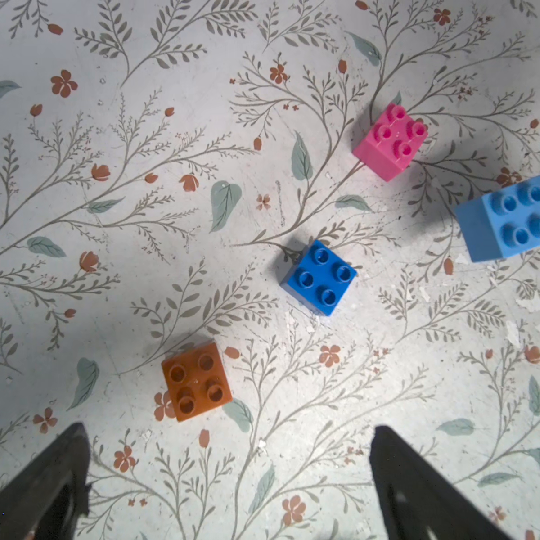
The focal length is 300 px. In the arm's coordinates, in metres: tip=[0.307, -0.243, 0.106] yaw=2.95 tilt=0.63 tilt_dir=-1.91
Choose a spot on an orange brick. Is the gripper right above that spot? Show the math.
Orange brick: pixel (195, 375)
Going straight down, the gripper lands at: (226, 391)
Error right in the image ≈ -0.017 m
Error up in the image ≈ 0.008 m
Image right, in the arm's axes = (cos(yaw), sin(yaw)) = (cos(2.95), sin(2.95)) = (-0.982, 0.190)
Image up, in the arm's axes = (-sin(yaw), cos(yaw)) = (-0.190, -0.982)
Move = error right · image right + error up · image up = -0.017 · (-0.982, 0.190) + 0.008 · (-0.190, -0.982) = (0.015, -0.011) m
New position = tip + move = (0.307, -0.243) + (0.015, -0.011) = (0.322, -0.254) m
Distance to move = √(0.015² + (-0.011)²) = 0.019 m
Lined up (within 0.02 m)? 0.019 < 0.02, so yes
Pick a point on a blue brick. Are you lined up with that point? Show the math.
Blue brick: pixel (537, 210)
Going straight down, the gripper lands at: (226, 391)
Error right in the image ≈ 0.155 m
Error up in the image ≈ 0.086 m
Image right, in the arm's axes = (cos(yaw), sin(yaw)) = (cos(2.95), sin(2.95)) = (-0.982, 0.190)
Image up, in the arm's axes = (-sin(yaw), cos(yaw)) = (-0.190, -0.982)
Move = error right · image right + error up · image up = 0.155 · (-0.982, 0.190) + 0.086 · (-0.190, -0.982) = (-0.169, -0.055) m
New position = tip + move = (0.307, -0.243) + (-0.169, -0.055) = (0.138, -0.298) m
Distance to move = √((-0.169)² + (-0.055)²) = 0.178 m
Lined up (within 0.02 m)? 0.178 ≥ 0.02, so no
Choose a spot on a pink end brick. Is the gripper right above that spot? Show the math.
Pink end brick: pixel (387, 149)
Going straight down, the gripper lands at: (226, 391)
Error right in the image ≈ 0.102 m
Error up in the image ≈ 0.136 m
Image right, in the arm's axes = (cos(yaw), sin(yaw)) = (cos(2.95), sin(2.95)) = (-0.982, 0.190)
Image up, in the arm's axes = (-sin(yaw), cos(yaw)) = (-0.190, -0.982)
Move = error right · image right + error up · image up = 0.102 · (-0.982, 0.190) + 0.136 · (-0.190, -0.982) = (-0.126, -0.114) m
New position = tip + move = (0.307, -0.243) + (-0.126, -0.114) = (0.181, -0.357) m
Distance to move = √((-0.126)² + (-0.114)²) = 0.170 m
Lined up (within 0.02 m)? 0.170 ≥ 0.02, so no
